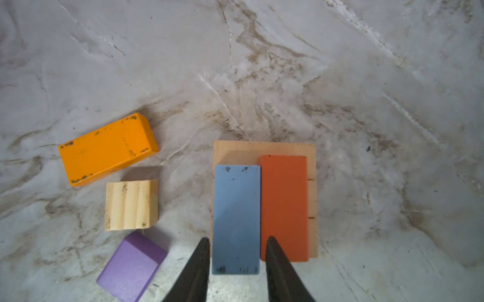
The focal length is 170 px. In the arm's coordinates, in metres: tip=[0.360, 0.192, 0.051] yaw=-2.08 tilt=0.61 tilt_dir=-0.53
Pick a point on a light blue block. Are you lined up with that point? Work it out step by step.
Light blue block: at (236, 244)
Going straight down, the gripper lands at: (236, 242)
Error right in the image ~ 0.000 m
Error up in the image ~ -0.001 m
Image right, in the arm's axes = (cos(yaw), sin(yaw)) = (cos(-2.08), sin(-2.08)) = (-0.487, -0.873)
Image up, in the arm's axes = (-sin(yaw), cos(yaw)) = (0.873, -0.487)
Move = error right * image right + error up * image up = 0.000 * (-0.487, -0.873) + (-0.001) * (0.873, -0.487) = (-0.001, 0.000) m
Target = tip + move = (0.360, 0.192) + (-0.001, 0.000) = (0.359, 0.192) m
Distance to move = sqrt((-0.001)**2 + 0.000**2) = 0.001 m
Lined up (within 0.02 m)? 0.001 < 0.02, so yes
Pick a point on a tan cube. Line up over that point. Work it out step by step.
Tan cube: at (131, 197)
Going straight down, the gripper lands at: (236, 242)
Error right in the image ~ -0.070 m
Error up in the image ~ 0.024 m
Image right, in the arm's axes = (cos(yaw), sin(yaw)) = (cos(-2.08), sin(-2.08)) = (-0.487, -0.873)
Image up, in the arm's axes = (-sin(yaw), cos(yaw)) = (0.873, -0.487)
Move = error right * image right + error up * image up = -0.070 * (-0.487, -0.873) + 0.024 * (0.873, -0.487) = (0.055, 0.049) m
Target = tip + move = (0.360, 0.192) + (0.055, 0.049) = (0.415, 0.241) m
Distance to move = sqrt(0.055**2 + 0.049**2) = 0.074 m
Lined up already (within 0.02 m)? 0.074 >= 0.02, so no
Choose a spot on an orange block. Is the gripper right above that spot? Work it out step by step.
Orange block: at (106, 150)
Going straight down, the gripper lands at: (236, 242)
Error right in the image ~ -0.089 m
Error up in the image ~ 0.055 m
Image right, in the arm's axes = (cos(yaw), sin(yaw)) = (cos(-2.08), sin(-2.08)) = (-0.487, -0.873)
Image up, in the arm's axes = (-sin(yaw), cos(yaw)) = (0.873, -0.487)
Move = error right * image right + error up * image up = -0.089 * (-0.487, -0.873) + 0.055 * (0.873, -0.487) = (0.091, 0.051) m
Target = tip + move = (0.360, 0.192) + (0.091, 0.051) = (0.451, 0.243) m
Distance to move = sqrt(0.091**2 + 0.051**2) = 0.104 m
Lined up (within 0.02 m)? 0.104 >= 0.02, so no
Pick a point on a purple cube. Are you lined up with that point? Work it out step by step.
Purple cube: at (126, 275)
Going straight down, the gripper lands at: (236, 242)
Error right in the image ~ -0.070 m
Error up in the image ~ -0.022 m
Image right, in the arm's axes = (cos(yaw), sin(yaw)) = (cos(-2.08), sin(-2.08)) = (-0.487, -0.873)
Image up, in the arm's axes = (-sin(yaw), cos(yaw)) = (0.873, -0.487)
Move = error right * image right + error up * image up = -0.070 * (-0.487, -0.873) + (-0.022) * (0.873, -0.487) = (0.015, 0.072) m
Target = tip + move = (0.360, 0.192) + (0.015, 0.072) = (0.375, 0.264) m
Distance to move = sqrt(0.015**2 + 0.072**2) = 0.074 m
Lined up (within 0.02 m)? 0.074 >= 0.02, so no
